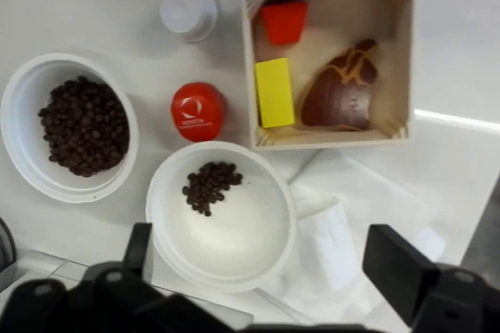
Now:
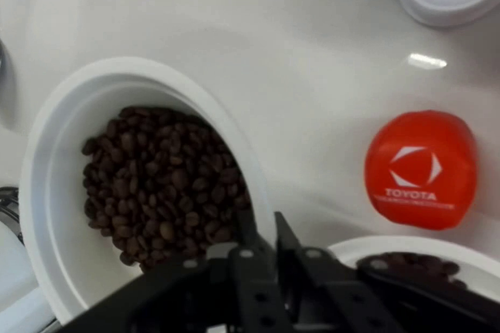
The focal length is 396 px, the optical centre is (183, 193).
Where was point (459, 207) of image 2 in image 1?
[215, 123]
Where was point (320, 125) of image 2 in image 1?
[151, 101]
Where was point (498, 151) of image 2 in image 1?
[233, 99]
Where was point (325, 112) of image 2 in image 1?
[152, 93]
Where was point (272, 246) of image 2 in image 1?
on the gripper
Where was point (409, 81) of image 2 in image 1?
[187, 71]
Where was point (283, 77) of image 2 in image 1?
[126, 77]
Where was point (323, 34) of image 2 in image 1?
[142, 51]
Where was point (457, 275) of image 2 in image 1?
[234, 169]
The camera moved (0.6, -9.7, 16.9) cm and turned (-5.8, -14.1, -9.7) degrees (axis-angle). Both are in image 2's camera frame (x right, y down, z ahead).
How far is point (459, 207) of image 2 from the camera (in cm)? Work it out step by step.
Same point in image 1: (215, 123)
Lens distortion: small
Without the rotation = (215, 123) rotated by (5.8, 14.1, 9.7) degrees = (335, 91)
Disparity in x = 335 − 459 = -124 px
Pixels from centre = 335 − 183 = 152 px
Depth = (focal length × move right − pixels from centre × move ahead) / disparity = (396 × 0.6 − 152 × 16.9) / (-124) = (237.6 − 2568.8) / (-124) = -2331.2 / (-124) = 18.8 cm
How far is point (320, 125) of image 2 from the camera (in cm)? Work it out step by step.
Same point in image 1: (151, 101)
Lens distortion: small
Without the rotation = (151, 101) rotated by (5.8, 14.1, 9.7) degrees = (270, 60)
Disparity in y = 60 − 125 = -65 px
Pixels from centre = 60 − 193 = -133 px
Depth = (focal length × move down − pixels from centre × move ahead) / disparity = (396 × (-9.7) − (-133) × 16.9) / (-65) = (-3841.2 − (-2247.7)) / (-65) = -1593.5 / (-65) = 24.5 cm
